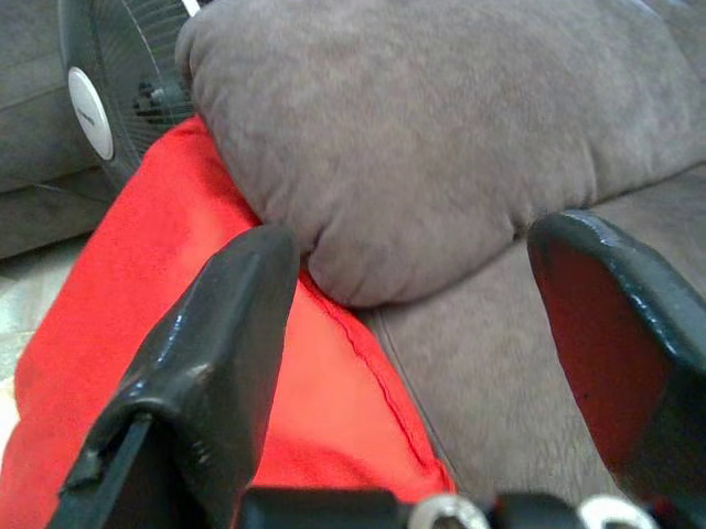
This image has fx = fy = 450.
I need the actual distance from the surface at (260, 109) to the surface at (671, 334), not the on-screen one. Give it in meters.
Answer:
0.222
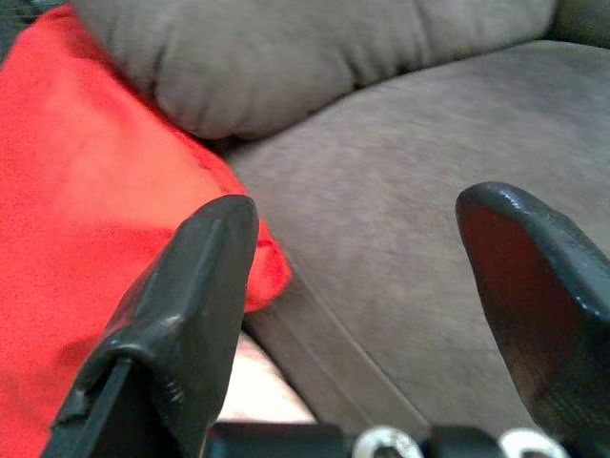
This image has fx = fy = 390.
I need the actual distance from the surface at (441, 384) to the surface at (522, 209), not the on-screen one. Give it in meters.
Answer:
0.128
